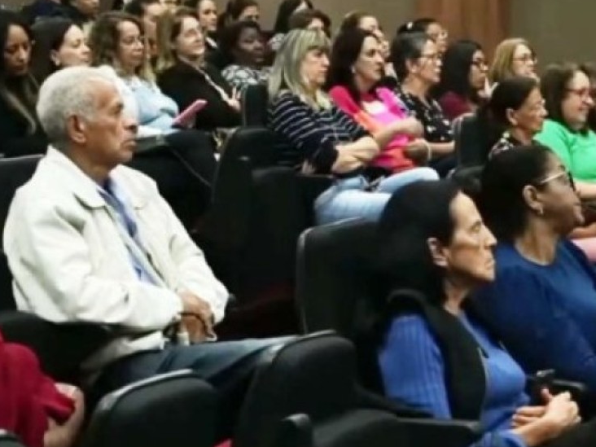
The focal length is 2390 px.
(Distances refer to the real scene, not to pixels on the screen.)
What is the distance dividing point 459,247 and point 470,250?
0.8 inches

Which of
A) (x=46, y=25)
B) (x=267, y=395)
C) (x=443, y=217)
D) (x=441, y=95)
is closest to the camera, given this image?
(x=267, y=395)

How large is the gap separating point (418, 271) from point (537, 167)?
35.3 inches

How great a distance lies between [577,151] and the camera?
8.45 m

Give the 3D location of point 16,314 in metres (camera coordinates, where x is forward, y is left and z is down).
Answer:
(4.41, 0.52, 0.17)

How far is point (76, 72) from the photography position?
16.2 ft

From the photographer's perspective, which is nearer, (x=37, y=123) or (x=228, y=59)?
(x=37, y=123)

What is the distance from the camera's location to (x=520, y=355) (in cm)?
509

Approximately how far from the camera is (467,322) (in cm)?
470

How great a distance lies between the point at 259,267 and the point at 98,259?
3121 millimetres

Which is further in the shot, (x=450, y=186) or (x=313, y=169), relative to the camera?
(x=313, y=169)

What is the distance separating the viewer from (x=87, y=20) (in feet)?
45.6

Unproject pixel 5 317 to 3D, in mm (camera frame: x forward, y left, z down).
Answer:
(4371, 537, 172)

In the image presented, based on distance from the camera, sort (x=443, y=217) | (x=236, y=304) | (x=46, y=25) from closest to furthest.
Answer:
(x=443, y=217) < (x=236, y=304) < (x=46, y=25)

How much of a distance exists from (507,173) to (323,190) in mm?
2823

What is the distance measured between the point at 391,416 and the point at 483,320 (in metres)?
0.78

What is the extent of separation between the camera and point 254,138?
809 cm

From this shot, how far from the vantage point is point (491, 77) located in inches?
437

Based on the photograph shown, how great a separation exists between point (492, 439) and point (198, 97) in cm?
580

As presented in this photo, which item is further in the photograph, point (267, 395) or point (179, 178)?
point (179, 178)

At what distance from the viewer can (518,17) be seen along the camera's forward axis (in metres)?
15.4

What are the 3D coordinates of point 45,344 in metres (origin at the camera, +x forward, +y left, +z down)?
(4.45, 0.47, 0.23)

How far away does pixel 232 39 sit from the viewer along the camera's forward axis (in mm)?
11946
